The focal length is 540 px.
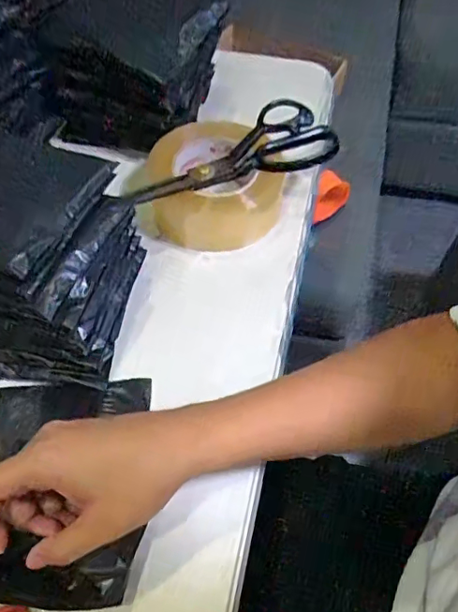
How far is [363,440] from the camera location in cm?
38.7

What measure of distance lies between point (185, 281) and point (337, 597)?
39.4 centimetres

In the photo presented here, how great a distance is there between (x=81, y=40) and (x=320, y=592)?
24.40 inches

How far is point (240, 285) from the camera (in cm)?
55.4

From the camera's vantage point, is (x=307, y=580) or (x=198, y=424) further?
(x=307, y=580)

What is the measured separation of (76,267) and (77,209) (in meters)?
0.043

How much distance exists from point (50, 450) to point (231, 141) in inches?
14.33

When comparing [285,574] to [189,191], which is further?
[285,574]

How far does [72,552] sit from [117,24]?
0.448 metres

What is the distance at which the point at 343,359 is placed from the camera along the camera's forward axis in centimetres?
39.6

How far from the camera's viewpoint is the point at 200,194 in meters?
0.513

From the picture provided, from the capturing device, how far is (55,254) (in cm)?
38.0

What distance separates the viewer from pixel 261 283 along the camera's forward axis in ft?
1.818

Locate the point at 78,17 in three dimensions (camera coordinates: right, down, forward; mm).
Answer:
(-136, -251, 520)

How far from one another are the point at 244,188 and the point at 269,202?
0.089 feet

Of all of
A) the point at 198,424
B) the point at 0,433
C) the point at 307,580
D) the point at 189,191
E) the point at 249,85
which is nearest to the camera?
the point at 198,424

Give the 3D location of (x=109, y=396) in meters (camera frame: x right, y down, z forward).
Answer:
(-0.101, 0.078, 0.440)

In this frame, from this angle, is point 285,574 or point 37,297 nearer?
point 37,297

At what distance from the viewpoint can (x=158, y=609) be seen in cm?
34.9

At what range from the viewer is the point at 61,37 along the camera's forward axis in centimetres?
53.9

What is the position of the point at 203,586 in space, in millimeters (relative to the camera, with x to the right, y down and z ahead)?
(-19, 204, 363)

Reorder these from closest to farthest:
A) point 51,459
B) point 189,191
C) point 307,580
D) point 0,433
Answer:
point 51,459 < point 0,433 < point 189,191 < point 307,580

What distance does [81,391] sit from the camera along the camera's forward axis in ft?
1.463
